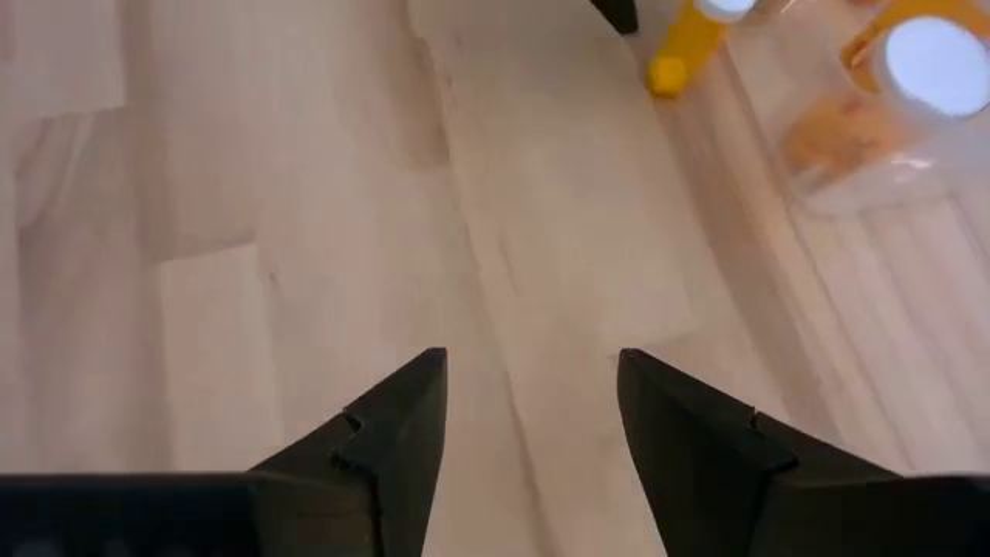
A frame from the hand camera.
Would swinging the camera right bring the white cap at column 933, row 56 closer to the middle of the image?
Yes.

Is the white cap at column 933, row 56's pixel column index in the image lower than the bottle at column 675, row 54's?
No.

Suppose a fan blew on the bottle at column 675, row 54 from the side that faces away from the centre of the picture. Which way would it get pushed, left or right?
Left.

